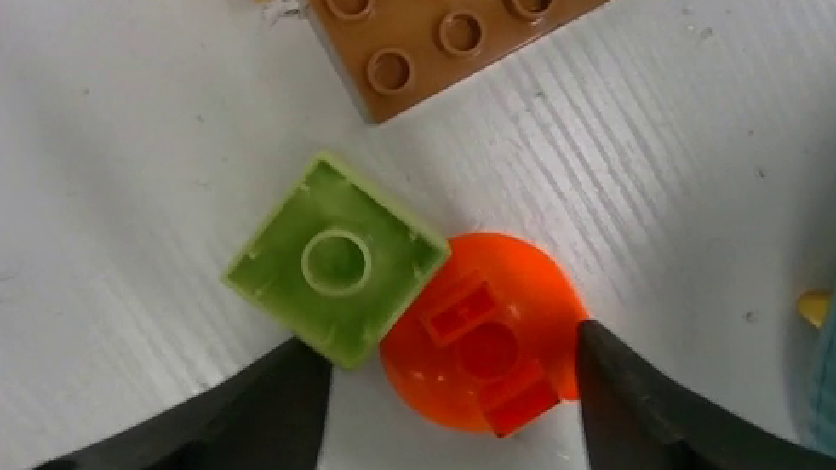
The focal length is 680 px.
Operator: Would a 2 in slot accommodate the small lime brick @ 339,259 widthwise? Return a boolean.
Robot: true
